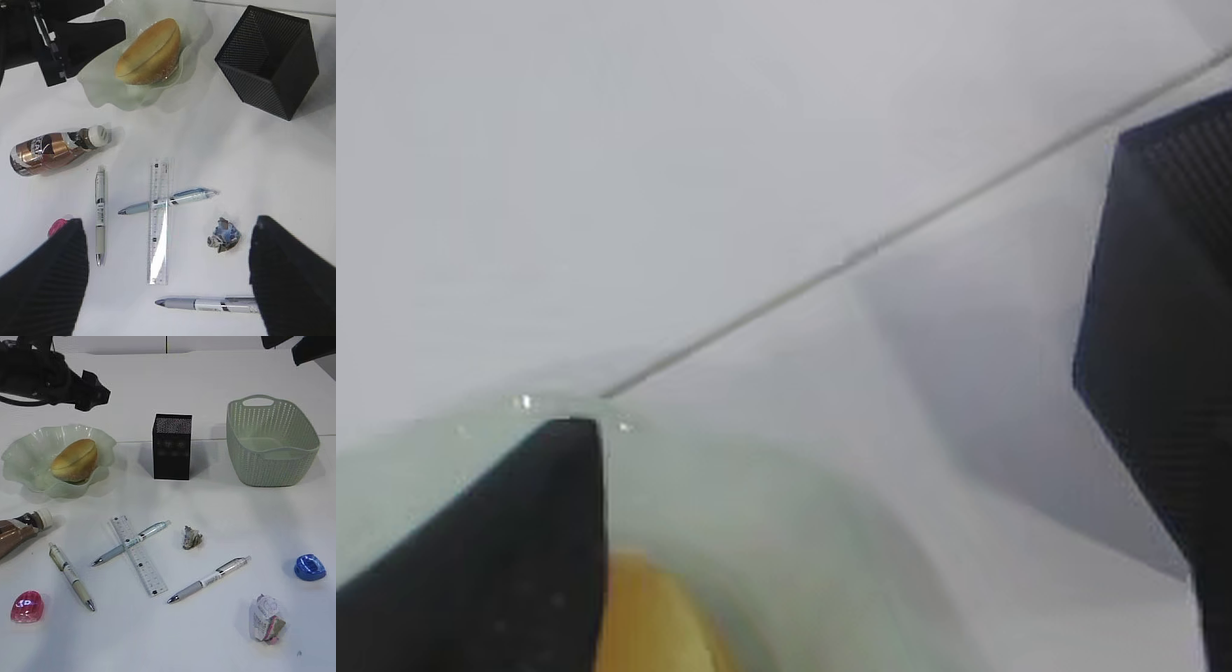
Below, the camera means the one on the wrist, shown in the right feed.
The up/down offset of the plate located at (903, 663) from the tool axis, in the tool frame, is 12 cm down.
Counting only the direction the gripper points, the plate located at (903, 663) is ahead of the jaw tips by 11 cm.
